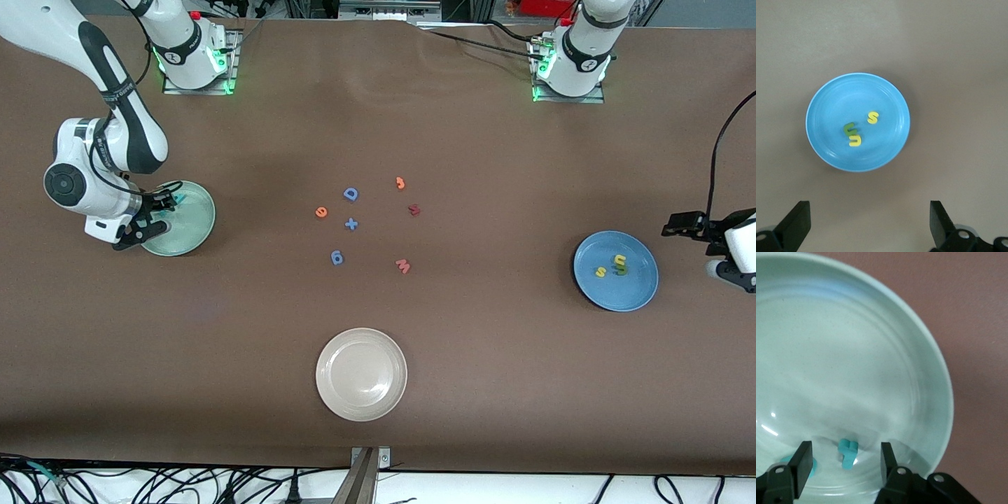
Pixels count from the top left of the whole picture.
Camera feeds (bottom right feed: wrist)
What is the green plate near 848,346's position relative to the fingertips, in the tool frame?
0.003 m to the right / 0.084 m up / 0.020 m back
